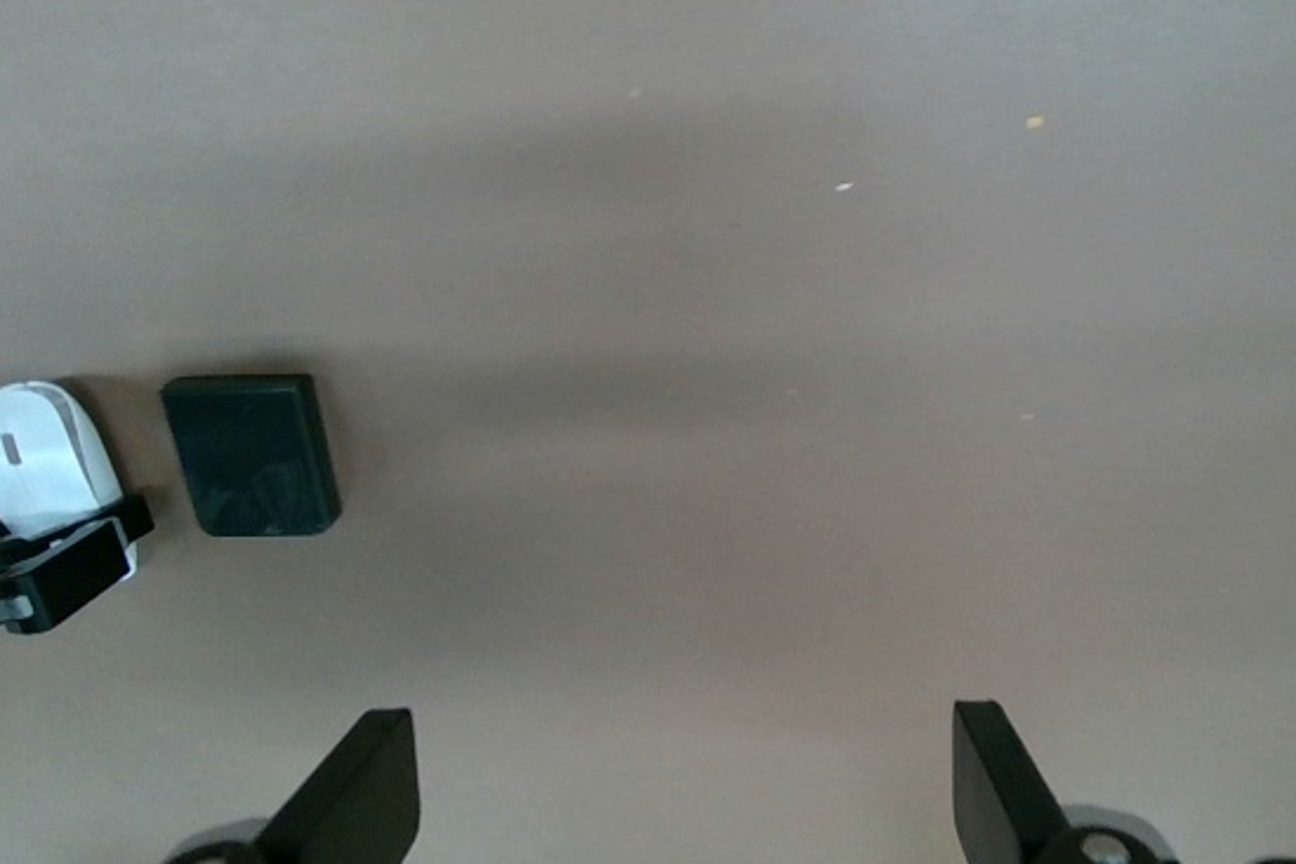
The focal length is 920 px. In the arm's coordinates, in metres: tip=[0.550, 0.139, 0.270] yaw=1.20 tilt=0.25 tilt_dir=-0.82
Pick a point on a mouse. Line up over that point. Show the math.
Mouse: at (38, 453)
Where the gripper would land: (782, 320)
Gap right in the picture ~ -0.361 m
Gap up in the picture ~ -0.065 m
Picture right, in the arm's axes = (cos(yaw), sin(yaw)) = (cos(1.20), sin(1.20)) = (0.362, 0.932)
Picture up, in the arm's axes = (-sin(yaw), cos(yaw)) = (-0.932, 0.362)
Move = gap right * picture right + gap up * picture up = -0.361 * (0.362, 0.932) + (-0.065) * (-0.932, 0.362) = (-0.070, -0.360) m
Target = tip + move = (0.550, 0.139) + (-0.070, -0.360) = (0.480, -0.221) m
Distance to move = sqrt((-0.070)**2 + (-0.360)**2) = 0.367 m
Lined up before the move (within 0.02 m)? 0.367 >= 0.02, so no
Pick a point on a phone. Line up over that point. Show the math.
Phone: at (255, 453)
Where the gripper would land: (782, 320)
Gap right in the picture ~ -0.259 m
Gap up in the picture ~ -0.068 m
Picture right, in the arm's axes = (cos(yaw), sin(yaw)) = (cos(1.20), sin(1.20)) = (0.362, 0.932)
Picture up, in the arm's axes = (-sin(yaw), cos(yaw)) = (-0.932, 0.362)
Move = gap right * picture right + gap up * picture up = -0.259 * (0.362, 0.932) + (-0.068) * (-0.932, 0.362) = (-0.030, -0.266) m
Target = tip + move = (0.550, 0.139) + (-0.030, -0.266) = (0.520, -0.127) m
Distance to move = sqrt((-0.030)**2 + (-0.266)**2) = 0.268 m
Lined up before the move (within 0.02 m)? 0.268 >= 0.02, so no
